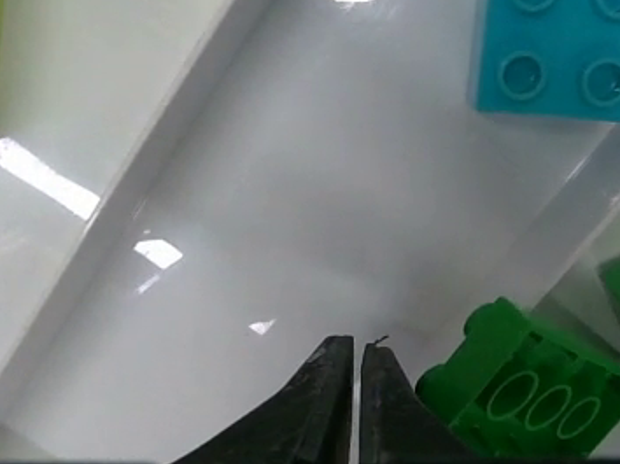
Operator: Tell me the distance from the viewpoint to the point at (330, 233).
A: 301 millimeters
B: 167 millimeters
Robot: B
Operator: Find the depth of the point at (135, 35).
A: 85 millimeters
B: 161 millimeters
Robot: B
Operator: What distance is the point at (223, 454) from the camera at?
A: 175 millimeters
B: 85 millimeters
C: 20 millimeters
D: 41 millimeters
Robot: B
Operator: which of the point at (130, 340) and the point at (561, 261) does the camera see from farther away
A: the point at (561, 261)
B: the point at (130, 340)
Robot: B
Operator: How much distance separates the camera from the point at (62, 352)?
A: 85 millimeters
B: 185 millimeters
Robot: B
